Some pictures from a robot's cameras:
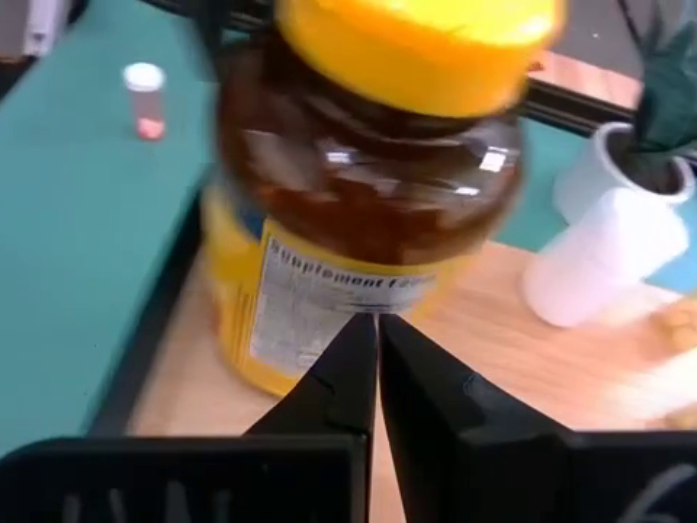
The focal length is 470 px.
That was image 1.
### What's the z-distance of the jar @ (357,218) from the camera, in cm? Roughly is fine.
Roughly 11 cm from the viewpoint.

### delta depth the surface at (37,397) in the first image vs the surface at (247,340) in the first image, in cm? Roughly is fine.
Around 13 cm, I think.

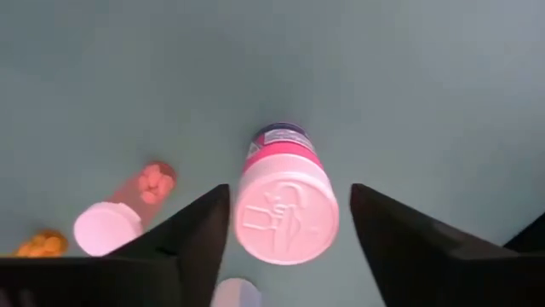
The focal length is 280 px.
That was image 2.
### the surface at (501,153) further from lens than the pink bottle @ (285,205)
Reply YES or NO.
YES

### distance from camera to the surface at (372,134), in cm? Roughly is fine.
About 15 cm.

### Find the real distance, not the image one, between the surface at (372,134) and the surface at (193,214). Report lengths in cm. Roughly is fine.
roughly 11 cm

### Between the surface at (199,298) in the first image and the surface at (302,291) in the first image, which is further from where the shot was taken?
I'd go with the surface at (199,298) in the first image.

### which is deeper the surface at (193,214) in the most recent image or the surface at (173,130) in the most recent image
The surface at (173,130) in the most recent image.

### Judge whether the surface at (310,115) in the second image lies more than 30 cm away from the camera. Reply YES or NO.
NO

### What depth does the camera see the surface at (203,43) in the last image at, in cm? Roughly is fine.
Estimated at 14 cm.

